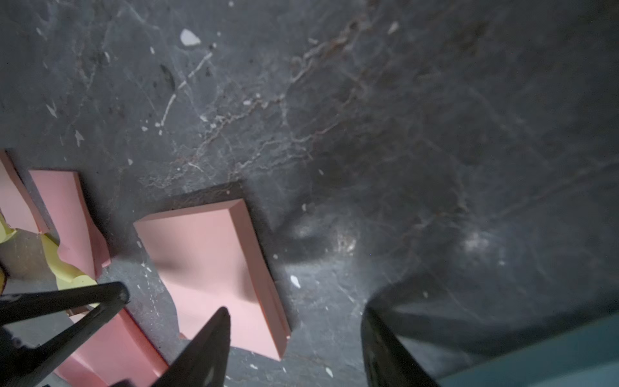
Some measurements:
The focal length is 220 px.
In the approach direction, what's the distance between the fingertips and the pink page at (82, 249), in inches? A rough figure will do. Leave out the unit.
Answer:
3
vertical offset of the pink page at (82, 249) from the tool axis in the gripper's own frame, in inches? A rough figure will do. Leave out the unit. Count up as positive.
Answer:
-1
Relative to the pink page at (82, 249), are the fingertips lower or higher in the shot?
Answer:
lower
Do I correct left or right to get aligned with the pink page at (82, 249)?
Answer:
left
